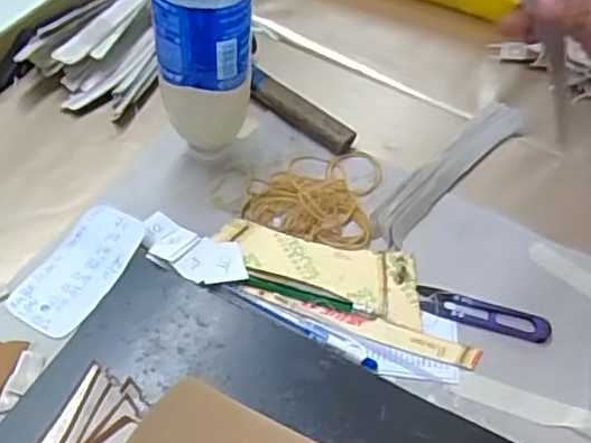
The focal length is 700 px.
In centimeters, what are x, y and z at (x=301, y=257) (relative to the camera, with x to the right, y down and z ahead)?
(0.4, 2.6, 50.6)

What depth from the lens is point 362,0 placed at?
29.22 inches

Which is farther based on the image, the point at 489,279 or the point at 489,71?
the point at 489,71

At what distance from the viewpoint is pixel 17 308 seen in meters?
0.458

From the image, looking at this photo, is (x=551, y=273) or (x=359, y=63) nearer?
(x=551, y=273)

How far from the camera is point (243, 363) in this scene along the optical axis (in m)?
0.401

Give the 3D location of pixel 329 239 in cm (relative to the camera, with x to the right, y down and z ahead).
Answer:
(2.5, 1.4, 52.7)

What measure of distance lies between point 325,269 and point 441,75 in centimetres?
26.8

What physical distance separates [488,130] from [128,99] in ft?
1.007

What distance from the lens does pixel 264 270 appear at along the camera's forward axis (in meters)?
0.495

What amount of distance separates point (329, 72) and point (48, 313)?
0.344 metres

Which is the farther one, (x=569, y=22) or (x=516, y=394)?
(x=516, y=394)

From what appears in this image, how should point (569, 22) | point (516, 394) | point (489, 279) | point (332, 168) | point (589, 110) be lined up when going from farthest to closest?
point (589, 110) → point (332, 168) → point (489, 279) → point (516, 394) → point (569, 22)

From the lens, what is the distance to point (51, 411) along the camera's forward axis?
36.8cm

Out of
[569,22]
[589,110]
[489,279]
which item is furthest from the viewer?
[589,110]

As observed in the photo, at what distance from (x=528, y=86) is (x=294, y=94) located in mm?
240

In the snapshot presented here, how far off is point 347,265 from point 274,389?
13.6 centimetres

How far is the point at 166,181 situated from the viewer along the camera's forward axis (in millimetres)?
549

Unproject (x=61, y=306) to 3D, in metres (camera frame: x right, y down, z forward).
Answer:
(-0.159, 0.058, 0.464)

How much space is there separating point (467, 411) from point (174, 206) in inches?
10.17

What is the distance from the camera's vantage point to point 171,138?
1.858 feet

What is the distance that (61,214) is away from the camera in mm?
517

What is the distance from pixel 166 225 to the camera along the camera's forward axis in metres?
0.512
